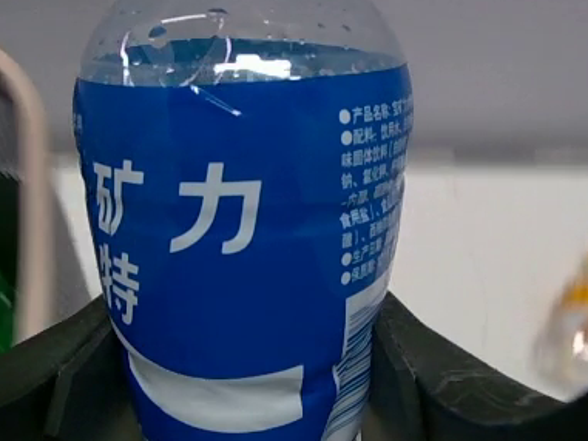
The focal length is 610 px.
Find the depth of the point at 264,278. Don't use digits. Nine centimetres.
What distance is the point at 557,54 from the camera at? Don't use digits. Fifty-two centimetres.
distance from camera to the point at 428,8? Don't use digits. Forty-seven centimetres.
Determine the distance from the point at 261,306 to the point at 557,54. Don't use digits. Fifty-one centimetres.
